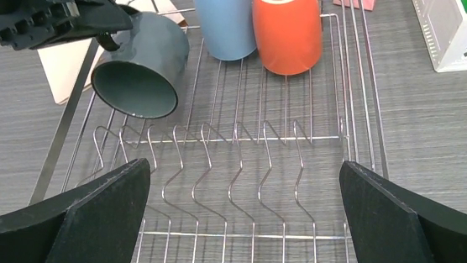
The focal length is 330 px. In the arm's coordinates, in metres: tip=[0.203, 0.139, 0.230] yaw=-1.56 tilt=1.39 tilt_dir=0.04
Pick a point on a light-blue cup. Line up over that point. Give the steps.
Light-blue cup: pixel (223, 1)
Going straight down, the gripper lands at: (289, 252)
Error right in the image ≈ -0.048 m
Error up in the image ≈ 0.252 m
Image right, in the arm's axes = (cos(yaw), sin(yaw)) = (cos(-1.56), sin(-1.56)) = (0.011, -1.000)
Image up, in the arm's axes = (-sin(yaw), cos(yaw)) = (1.000, 0.011)
Move = error right × image right + error up × image up = -0.048 × (0.011, -1.000) + 0.252 × (1.000, 0.011) = (0.251, 0.051) m
Goal = tip + move = (0.203, 0.139) + (0.251, 0.051) = (0.454, 0.190) m
Length of the move = √(0.251² + 0.051²) = 0.256 m
Lined up already (within 0.02 m)? 0.256 ≥ 0.02, so no
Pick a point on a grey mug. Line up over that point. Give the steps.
Grey mug: pixel (137, 78)
Going straight down, the gripper lands at: (289, 252)
Error right in the image ≈ -0.152 m
Error up in the image ≈ 0.177 m
Image right, in the arm's axes = (cos(yaw), sin(yaw)) = (cos(-1.56), sin(-1.56)) = (0.011, -1.000)
Image up, in the arm's axes = (-sin(yaw), cos(yaw)) = (1.000, 0.011)
Move = error right × image right + error up × image up = -0.152 × (0.011, -1.000) + 0.177 × (1.000, 0.011) = (0.175, 0.154) m
Goal = tip + move = (0.203, 0.139) + (0.175, 0.154) = (0.378, 0.293) m
Length of the move = √(0.175² + 0.154²) = 0.233 m
Lined up already (within 0.02 m)? 0.233 ≥ 0.02, so no
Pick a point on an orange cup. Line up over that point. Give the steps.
Orange cup: pixel (286, 7)
Going straight down, the gripper lands at: (289, 252)
Error right in the image ≈ 0.022 m
Error up in the image ≈ 0.214 m
Image right, in the arm's axes = (cos(yaw), sin(yaw)) = (cos(-1.56), sin(-1.56)) = (0.011, -1.000)
Image up, in the arm's axes = (-sin(yaw), cos(yaw)) = (1.000, 0.011)
Move = error right × image right + error up × image up = 0.022 × (0.011, -1.000) + 0.214 × (1.000, 0.011) = (0.214, -0.020) m
Goal = tip + move = (0.203, 0.139) + (0.214, -0.020) = (0.417, 0.119) m
Length of the move = √(0.214² + (-0.020)²) = 0.215 m
Lined up already (within 0.02 m)? 0.215 ≥ 0.02, so no
